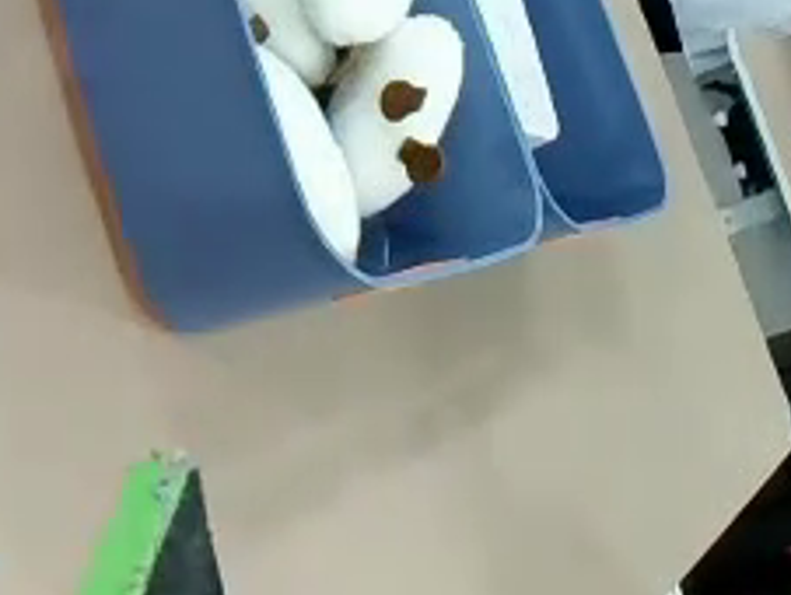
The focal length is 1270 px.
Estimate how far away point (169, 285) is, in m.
0.456
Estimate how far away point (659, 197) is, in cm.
75.9
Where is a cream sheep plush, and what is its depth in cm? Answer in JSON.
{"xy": [397, 92], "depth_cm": 54.7}
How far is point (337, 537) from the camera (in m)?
0.525
